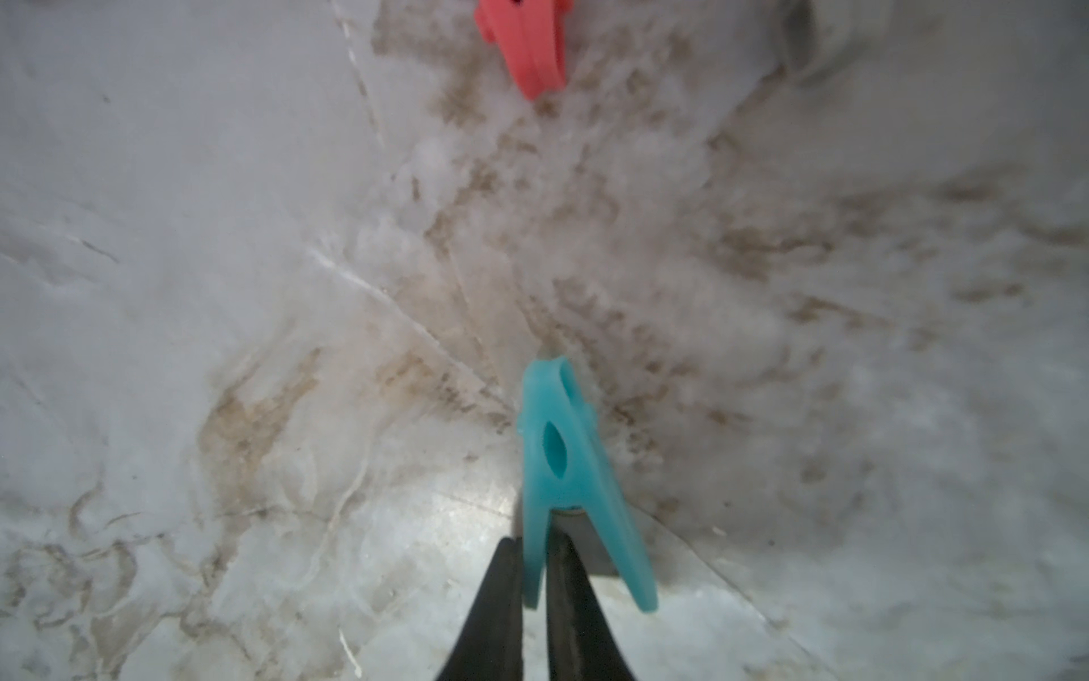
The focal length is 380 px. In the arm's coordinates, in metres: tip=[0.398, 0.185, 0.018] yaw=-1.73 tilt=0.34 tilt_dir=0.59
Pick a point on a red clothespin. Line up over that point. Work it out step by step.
Red clothespin: pixel (523, 24)
Going straight down, the gripper lands at: (541, 551)
Error right in the picture ≈ 0.000 m
Error up in the picture ≈ 0.101 m
Picture right, in the arm's axes = (cos(yaw), sin(yaw)) = (cos(-1.73), sin(-1.73)) = (-0.159, -0.987)
Picture up, in the arm's axes = (-sin(yaw), cos(yaw)) = (0.987, -0.159)
Move = error right × picture right + error up × picture up = 0.000 × (-0.159, -0.987) + 0.101 × (0.987, -0.159) = (0.100, -0.016) m
Goal = tip + move = (0.398, 0.185) + (0.100, -0.016) = (0.498, 0.169) m
Length of the move = √(0.100² + (-0.016)²) = 0.101 m
Already lined up (within 0.02 m)? 0.101 ≥ 0.02, so no
